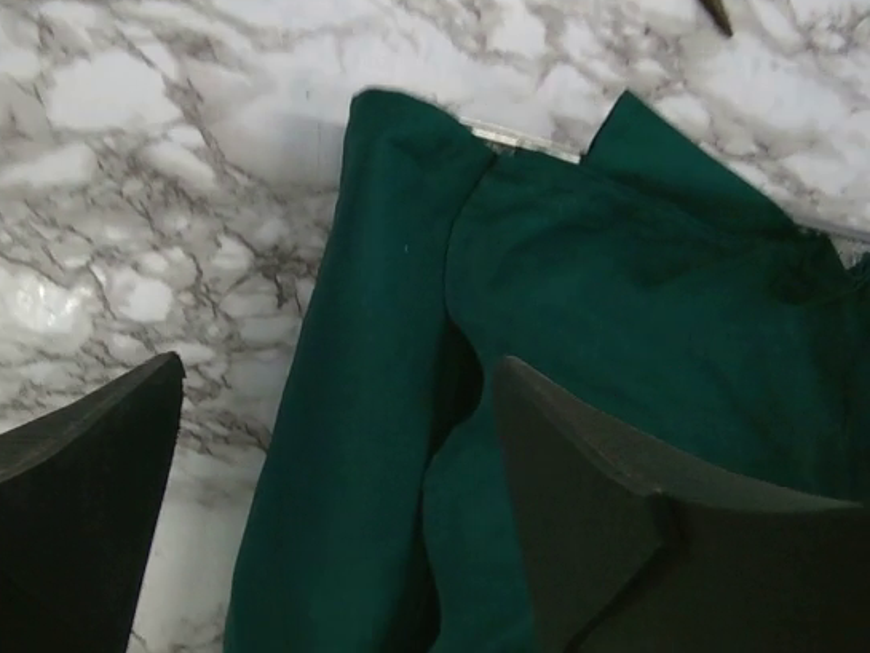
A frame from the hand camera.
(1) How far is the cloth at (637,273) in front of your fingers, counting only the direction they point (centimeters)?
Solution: 14.5 cm
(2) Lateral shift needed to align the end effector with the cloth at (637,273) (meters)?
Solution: right by 0.157 m
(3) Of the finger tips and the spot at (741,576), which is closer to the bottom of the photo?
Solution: the spot at (741,576)
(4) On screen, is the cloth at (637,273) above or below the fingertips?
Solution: above
